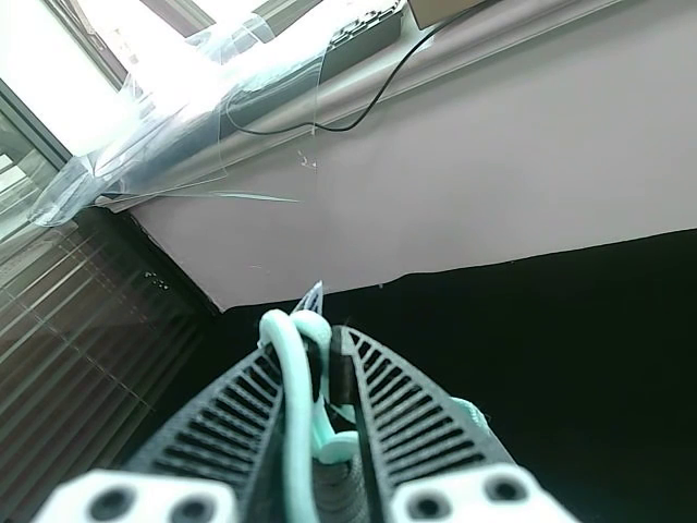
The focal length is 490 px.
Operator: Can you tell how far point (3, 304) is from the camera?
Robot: ~63.4 cm.
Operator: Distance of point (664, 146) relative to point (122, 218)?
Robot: ~72.2 cm.
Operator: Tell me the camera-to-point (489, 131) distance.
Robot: ~46.3 cm.
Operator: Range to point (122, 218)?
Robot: ~77.1 cm.
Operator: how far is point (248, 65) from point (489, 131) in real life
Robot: ~29.7 cm.
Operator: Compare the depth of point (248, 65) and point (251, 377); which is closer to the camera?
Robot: Point (251, 377).
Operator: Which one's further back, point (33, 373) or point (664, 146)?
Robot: Point (33, 373).
